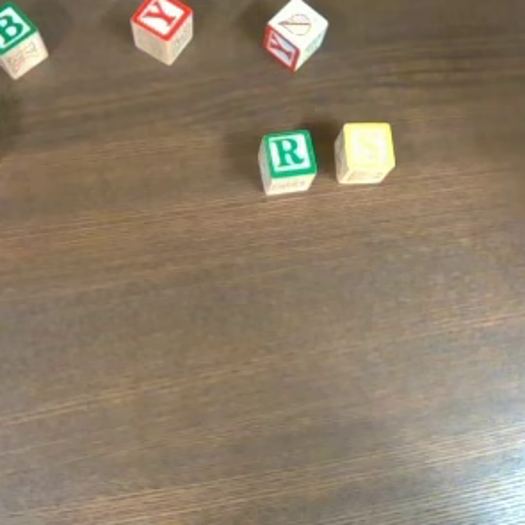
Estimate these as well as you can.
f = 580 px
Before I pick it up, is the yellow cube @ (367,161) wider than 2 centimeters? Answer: yes
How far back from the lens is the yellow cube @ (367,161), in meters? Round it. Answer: 0.36
